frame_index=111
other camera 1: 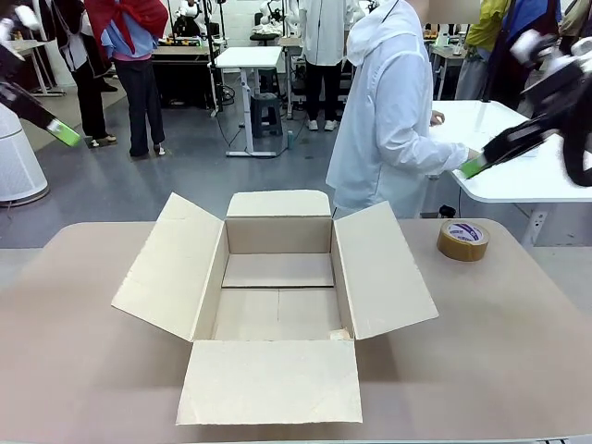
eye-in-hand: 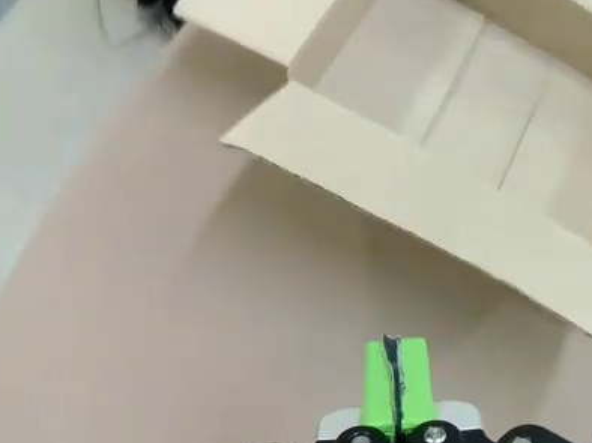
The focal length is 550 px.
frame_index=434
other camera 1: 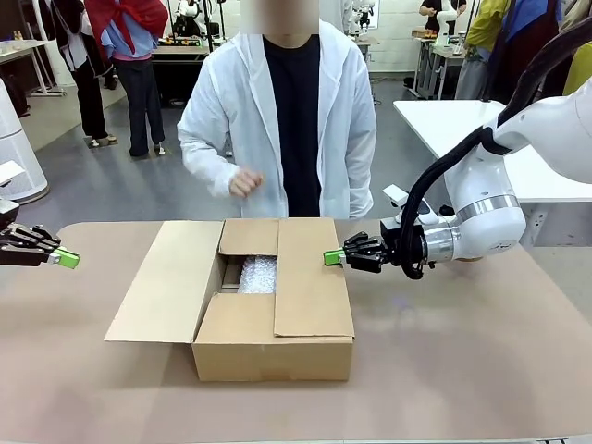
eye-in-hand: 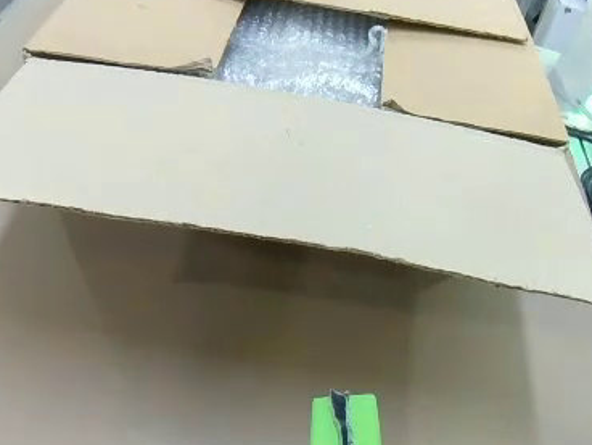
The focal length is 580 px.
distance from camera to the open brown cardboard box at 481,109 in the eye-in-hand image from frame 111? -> Looks like 55 cm.
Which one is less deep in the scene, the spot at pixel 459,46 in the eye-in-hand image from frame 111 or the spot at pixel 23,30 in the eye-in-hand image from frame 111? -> It's the spot at pixel 459,46 in the eye-in-hand image from frame 111.
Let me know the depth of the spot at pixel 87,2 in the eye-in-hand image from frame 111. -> Roughly 158 cm from the viewpoint.
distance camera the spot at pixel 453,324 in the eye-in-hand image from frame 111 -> 49 cm or so.
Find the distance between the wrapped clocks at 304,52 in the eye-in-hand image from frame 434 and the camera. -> 41 cm, roughly.
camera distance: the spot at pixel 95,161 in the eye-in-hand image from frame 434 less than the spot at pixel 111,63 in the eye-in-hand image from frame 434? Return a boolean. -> true
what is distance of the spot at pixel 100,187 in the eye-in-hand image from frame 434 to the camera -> 26 cm or so.
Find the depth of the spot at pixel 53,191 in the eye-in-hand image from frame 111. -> Maybe 142 cm.
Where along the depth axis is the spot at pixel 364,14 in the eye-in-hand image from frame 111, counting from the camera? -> 57 cm, roughly.
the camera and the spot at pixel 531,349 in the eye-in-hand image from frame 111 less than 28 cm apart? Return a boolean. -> false
